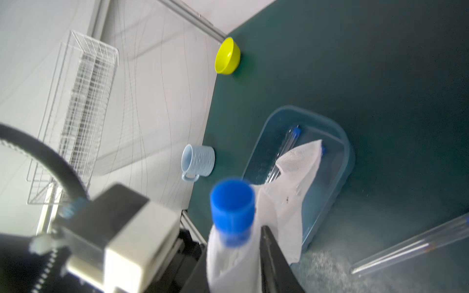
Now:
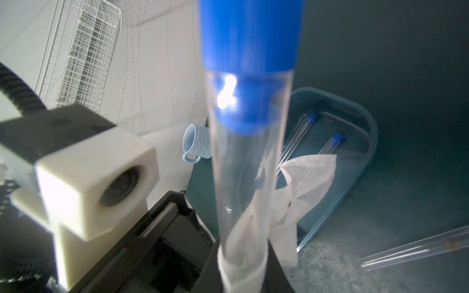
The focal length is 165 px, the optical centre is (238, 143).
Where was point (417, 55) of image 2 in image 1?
[381, 70]
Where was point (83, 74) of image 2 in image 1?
[85, 108]
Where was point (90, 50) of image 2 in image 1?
[90, 87]
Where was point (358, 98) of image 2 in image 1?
[336, 111]
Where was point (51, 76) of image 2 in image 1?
[56, 114]
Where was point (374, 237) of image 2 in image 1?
[361, 243]
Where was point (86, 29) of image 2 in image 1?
[86, 71]
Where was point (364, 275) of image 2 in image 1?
[356, 282]
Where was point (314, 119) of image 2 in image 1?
[299, 133]
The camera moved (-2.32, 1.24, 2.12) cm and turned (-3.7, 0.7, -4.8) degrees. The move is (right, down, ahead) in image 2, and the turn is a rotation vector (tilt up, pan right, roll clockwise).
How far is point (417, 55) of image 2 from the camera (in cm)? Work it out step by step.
Match in image 1: (381, 70)
Lens distortion: small, but non-square pixels can throw off triangulation
Estimated depth ≈ 22.7 cm
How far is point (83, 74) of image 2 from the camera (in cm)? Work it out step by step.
Match in image 1: (85, 108)
Lens distortion: small
Corrected for the turn = (85, 108) rotated by (3.7, -0.7, 4.8) degrees = (82, 83)
Shift in y = 83 - 74 = 9 px, too small to triangulate
Estimated depth ≈ 44.6 cm
